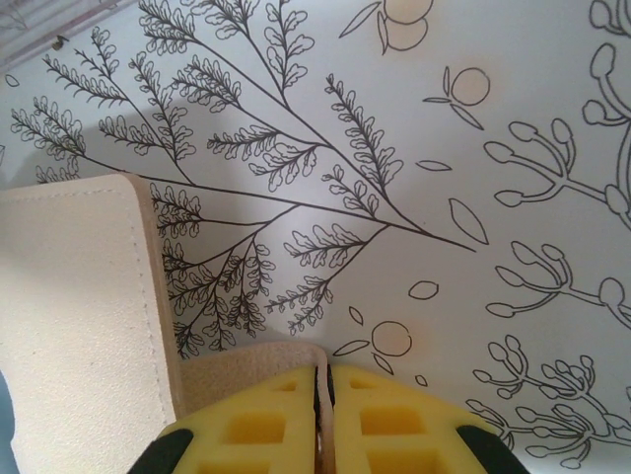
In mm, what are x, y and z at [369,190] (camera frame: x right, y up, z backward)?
(11, 10, -81)

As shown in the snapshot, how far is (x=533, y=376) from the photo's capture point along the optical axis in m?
0.08

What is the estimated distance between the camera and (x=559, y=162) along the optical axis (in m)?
0.07

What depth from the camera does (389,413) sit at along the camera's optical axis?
0.230 feet

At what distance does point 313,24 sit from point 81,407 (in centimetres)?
9.7

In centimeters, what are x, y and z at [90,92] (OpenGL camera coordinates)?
(-5.7, 3.6, -9.6)

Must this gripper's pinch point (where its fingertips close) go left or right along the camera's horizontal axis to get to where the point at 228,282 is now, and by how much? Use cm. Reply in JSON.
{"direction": "left", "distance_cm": 2.4}

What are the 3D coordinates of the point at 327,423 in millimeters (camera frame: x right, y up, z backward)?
(2, -39, -79)

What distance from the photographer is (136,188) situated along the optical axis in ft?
0.23

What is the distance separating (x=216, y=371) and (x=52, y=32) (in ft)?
0.31

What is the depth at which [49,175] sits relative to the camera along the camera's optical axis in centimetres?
10.5

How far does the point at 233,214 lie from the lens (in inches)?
3.61

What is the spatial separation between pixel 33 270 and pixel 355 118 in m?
0.08

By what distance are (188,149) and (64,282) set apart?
3.9cm

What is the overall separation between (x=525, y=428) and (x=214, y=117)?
97 millimetres

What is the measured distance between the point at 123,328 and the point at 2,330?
0.04m

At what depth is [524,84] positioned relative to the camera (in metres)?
0.07

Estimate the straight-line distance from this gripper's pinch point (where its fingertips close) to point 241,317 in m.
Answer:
0.03

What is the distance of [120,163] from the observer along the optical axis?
0.10 m

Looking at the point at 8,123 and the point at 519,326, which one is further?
the point at 8,123

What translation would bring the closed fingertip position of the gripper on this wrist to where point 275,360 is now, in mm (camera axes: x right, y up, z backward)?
(-12, 5, -2)

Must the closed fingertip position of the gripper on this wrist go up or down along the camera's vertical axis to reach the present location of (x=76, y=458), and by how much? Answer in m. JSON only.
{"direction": "down", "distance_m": 0.018}

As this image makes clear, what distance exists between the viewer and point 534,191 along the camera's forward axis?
7.3cm

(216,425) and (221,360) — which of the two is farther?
(221,360)
